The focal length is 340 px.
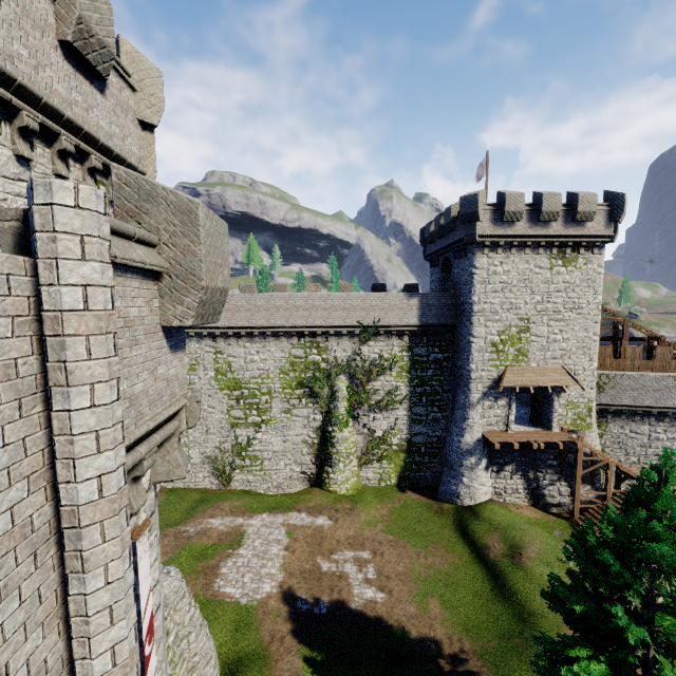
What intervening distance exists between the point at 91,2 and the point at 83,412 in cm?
1014

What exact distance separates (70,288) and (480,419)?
87.2 feet

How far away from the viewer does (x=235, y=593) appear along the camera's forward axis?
701 inches

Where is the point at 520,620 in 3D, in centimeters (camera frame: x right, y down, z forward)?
(895, 1387, 1659)

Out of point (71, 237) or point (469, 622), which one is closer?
point (71, 237)

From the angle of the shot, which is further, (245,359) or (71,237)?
(245,359)

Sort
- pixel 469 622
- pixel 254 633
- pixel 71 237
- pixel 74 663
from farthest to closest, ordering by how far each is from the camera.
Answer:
pixel 469 622 → pixel 254 633 → pixel 74 663 → pixel 71 237

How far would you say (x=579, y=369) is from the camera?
25.3 metres

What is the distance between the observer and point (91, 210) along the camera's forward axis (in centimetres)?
332

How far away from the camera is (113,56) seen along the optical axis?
8719 millimetres

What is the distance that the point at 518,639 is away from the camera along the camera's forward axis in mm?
15570

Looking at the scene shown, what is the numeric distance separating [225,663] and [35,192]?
64.0 ft

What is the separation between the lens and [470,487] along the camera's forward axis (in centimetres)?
2525

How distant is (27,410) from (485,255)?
84.7 feet

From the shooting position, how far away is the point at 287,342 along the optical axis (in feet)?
89.4

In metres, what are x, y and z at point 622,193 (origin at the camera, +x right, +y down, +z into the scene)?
(19.54, -9.90, 23.20)

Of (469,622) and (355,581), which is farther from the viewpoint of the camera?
(355,581)

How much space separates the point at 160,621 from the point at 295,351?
2193 centimetres

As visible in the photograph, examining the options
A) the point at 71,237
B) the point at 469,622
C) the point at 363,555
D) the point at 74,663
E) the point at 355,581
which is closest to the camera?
the point at 71,237

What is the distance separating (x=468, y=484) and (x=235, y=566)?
16.9m

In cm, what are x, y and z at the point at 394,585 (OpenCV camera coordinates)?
(318, 1395, 1903)

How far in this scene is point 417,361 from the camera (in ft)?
91.2

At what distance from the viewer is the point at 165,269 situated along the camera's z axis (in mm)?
4781
